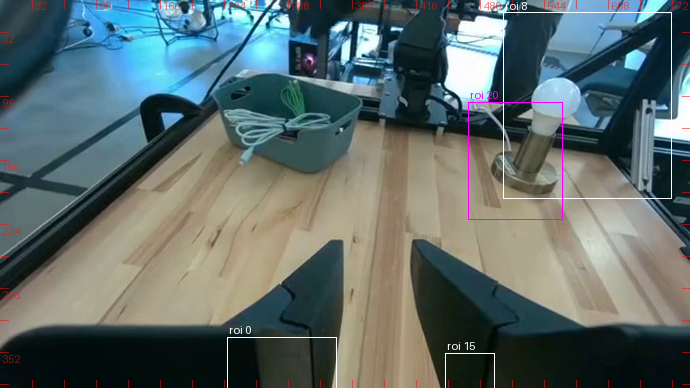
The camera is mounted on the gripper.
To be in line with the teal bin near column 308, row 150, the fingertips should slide 6cm to the left.
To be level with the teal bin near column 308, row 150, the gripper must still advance 37cm.
